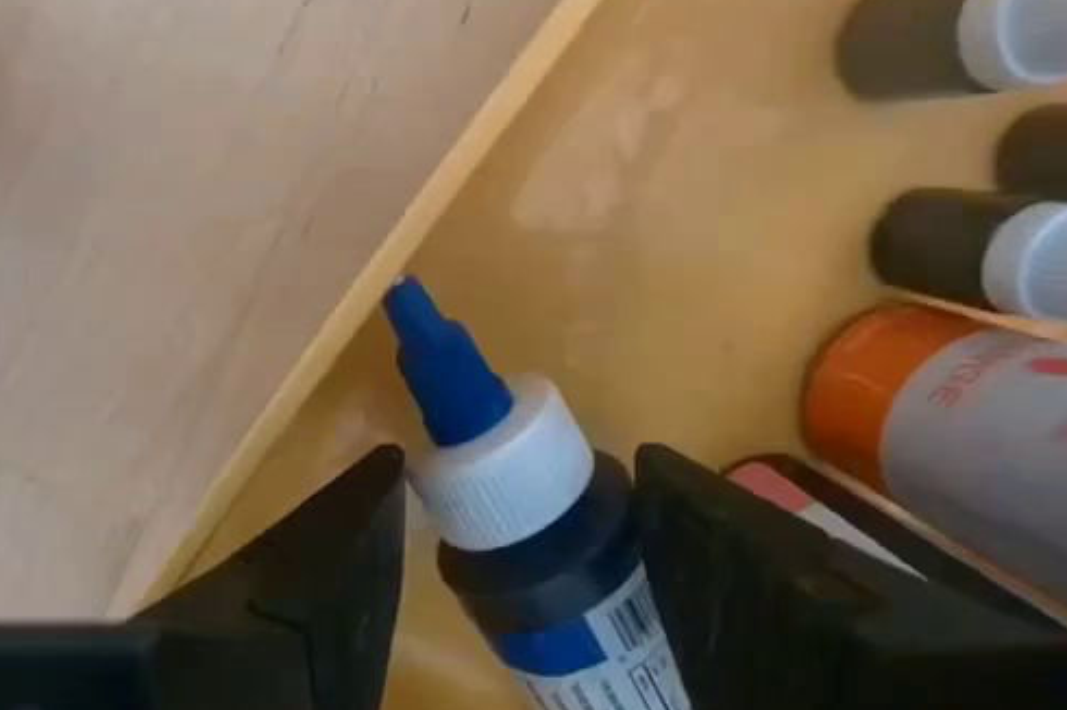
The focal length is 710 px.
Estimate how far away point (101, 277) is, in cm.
11.4
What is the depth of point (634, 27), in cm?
11.7
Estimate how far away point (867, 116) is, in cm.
12.8
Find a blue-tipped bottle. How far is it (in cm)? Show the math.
Pixel: (523, 493)
Endpoints: (439, 553), (630, 491)
Span in pixels = sqrt((630 - 439)**2 + (553 - 491)**2) = 201 px
Actual span ~ 2.7 cm
Distance from the camera = focal length * actual span / span in pixels = 710 * 2.7 / 201 = 9.5 cm
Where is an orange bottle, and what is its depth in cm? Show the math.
Pixel: (970, 414)
Endpoints: (961, 542), (1014, 333)
Span in pixels = sqrt((1014 - 961)**2 + (542 - 333)**2) = 216 px
Actual span ~ 3.4 cm
Distance from the camera = focal length * actual span / span in pixels = 710 * 3.4 / 216 = 11.2 cm
